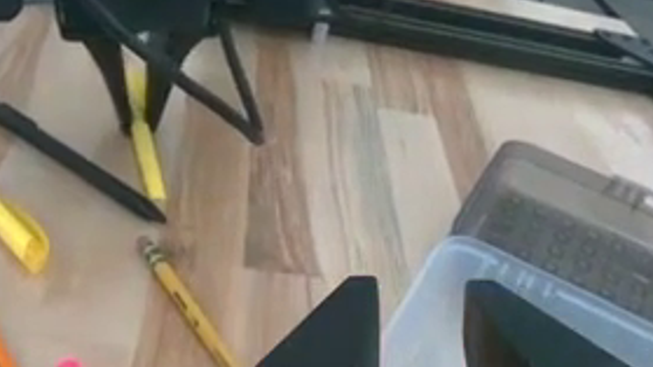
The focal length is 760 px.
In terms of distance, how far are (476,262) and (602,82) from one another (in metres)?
0.363

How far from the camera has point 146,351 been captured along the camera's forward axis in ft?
1.077

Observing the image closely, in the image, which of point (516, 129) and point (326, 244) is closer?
point (326, 244)

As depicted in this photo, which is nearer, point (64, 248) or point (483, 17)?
point (64, 248)

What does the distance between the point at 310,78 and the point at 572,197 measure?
204 mm

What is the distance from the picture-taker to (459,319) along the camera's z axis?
0.378m

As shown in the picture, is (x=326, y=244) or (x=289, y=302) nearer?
(x=289, y=302)

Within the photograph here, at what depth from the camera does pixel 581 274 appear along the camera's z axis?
1.410ft

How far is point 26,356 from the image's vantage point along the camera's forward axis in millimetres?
313

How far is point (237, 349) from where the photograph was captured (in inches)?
13.39

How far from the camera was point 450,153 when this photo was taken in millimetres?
518

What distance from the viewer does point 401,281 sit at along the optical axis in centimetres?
40.1

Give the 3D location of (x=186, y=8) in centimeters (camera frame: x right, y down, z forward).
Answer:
(-6.7, -8.5, 36.9)

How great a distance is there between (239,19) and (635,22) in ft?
10.588

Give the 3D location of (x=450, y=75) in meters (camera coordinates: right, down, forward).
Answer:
(0.101, -0.087, 0.613)

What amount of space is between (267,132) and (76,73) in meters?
0.129

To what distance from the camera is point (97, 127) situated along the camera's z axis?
44.9cm
